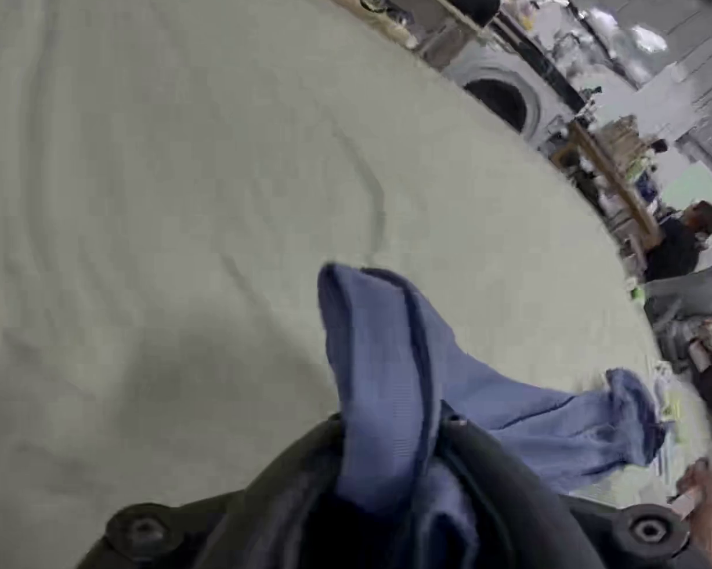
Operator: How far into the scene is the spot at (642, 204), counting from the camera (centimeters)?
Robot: 134.3 centimeters
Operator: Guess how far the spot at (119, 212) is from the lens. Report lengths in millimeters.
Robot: 179 millimeters
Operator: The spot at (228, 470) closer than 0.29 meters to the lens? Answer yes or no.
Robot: yes
